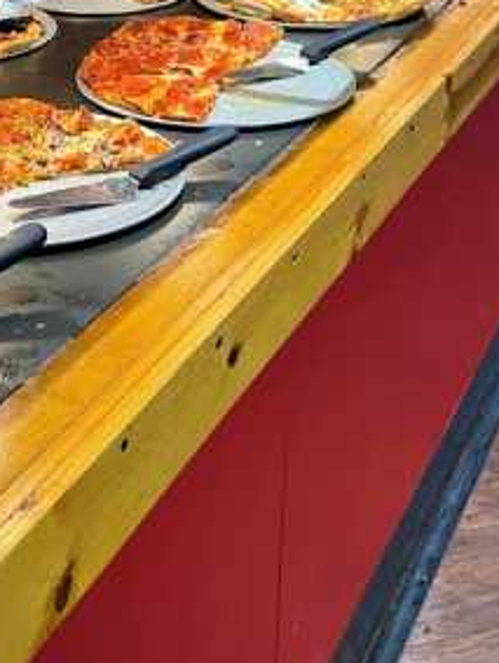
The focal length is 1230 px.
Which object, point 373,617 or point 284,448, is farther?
point 373,617

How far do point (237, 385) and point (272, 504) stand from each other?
0.29 metres

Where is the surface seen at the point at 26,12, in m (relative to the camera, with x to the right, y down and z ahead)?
(-0.34, -0.48, 1.80)

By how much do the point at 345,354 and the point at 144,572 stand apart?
582mm

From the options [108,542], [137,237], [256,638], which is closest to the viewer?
[108,542]

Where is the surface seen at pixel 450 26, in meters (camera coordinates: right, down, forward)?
(0.33, -0.49, 1.98)

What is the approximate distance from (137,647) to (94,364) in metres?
0.28

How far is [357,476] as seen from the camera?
1795 mm

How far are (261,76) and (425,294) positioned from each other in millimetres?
534

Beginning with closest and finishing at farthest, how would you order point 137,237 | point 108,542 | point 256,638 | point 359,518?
point 108,542, point 137,237, point 256,638, point 359,518

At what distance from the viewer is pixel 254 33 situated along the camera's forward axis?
1.76 meters

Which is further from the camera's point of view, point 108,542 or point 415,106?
point 415,106

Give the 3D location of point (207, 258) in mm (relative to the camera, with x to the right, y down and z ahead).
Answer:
(-43, -74, 1239)

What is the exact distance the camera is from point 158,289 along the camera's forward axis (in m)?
1.18

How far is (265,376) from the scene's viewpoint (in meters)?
1.35

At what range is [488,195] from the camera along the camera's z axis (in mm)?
2344

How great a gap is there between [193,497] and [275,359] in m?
0.22

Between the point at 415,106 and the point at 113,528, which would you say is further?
the point at 415,106

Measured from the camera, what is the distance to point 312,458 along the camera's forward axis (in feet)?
5.17

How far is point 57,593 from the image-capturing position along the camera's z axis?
93 cm

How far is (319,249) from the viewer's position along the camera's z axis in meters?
1.36

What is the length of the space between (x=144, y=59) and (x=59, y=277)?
0.58 m

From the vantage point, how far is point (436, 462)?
2.39 metres
